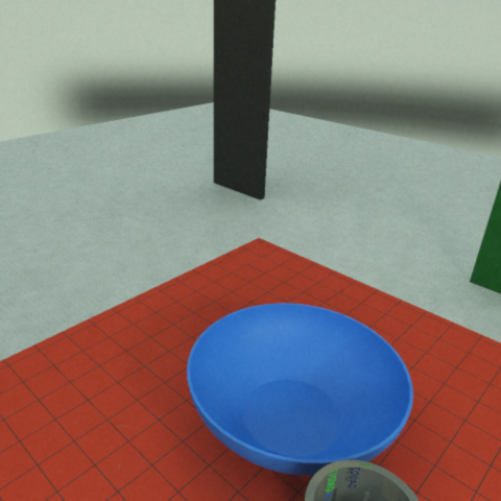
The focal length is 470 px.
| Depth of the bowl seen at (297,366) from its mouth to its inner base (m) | 0.054 |
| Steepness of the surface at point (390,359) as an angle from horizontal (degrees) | 77 |
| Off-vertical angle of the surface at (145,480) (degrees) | 90 |
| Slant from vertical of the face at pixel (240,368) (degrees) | 52 |
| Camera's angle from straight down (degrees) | 62 |
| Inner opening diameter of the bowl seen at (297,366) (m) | 0.172 |
